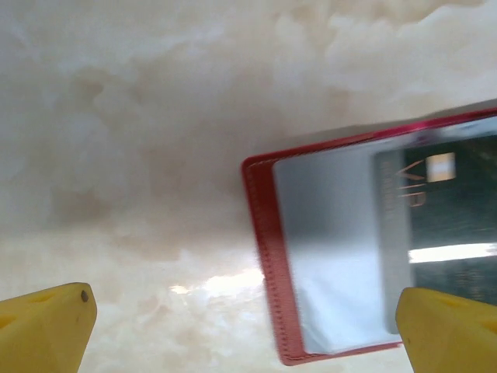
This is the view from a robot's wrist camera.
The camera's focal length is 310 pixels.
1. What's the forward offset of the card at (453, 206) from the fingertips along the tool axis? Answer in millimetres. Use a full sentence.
In the gripper's forward direction, the gap from the tips to the card at (453, 206) measures 47 millimetres.
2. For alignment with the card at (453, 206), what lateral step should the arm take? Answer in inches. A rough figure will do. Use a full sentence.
With respect to the gripper tips, the lateral displacement of the card at (453, 206) is 4 inches right.
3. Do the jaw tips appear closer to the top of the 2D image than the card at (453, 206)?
No.
